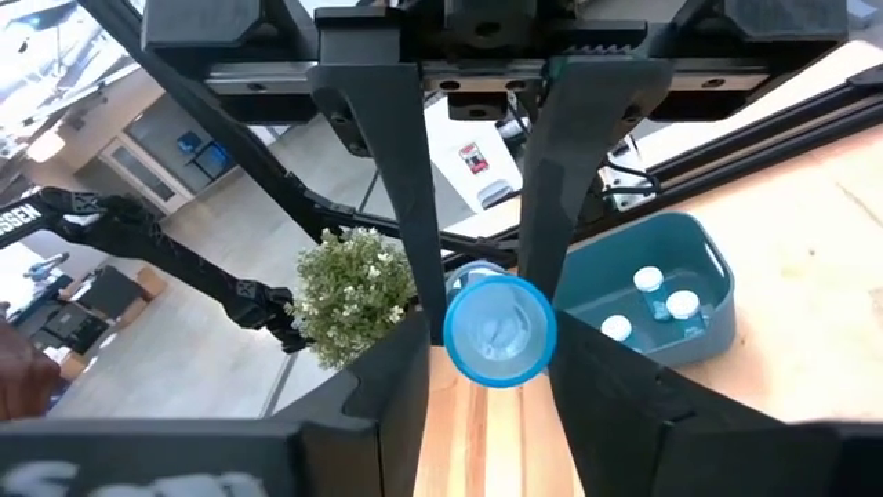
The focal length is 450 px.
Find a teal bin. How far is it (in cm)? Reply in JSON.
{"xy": [664, 242], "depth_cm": 48.2}
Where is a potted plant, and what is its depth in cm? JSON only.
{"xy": [356, 283], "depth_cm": 54.8}
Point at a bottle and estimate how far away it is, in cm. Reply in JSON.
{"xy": [649, 278], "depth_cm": 43.8}
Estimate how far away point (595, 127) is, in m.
0.116
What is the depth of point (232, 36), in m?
0.112
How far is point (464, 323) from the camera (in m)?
0.089
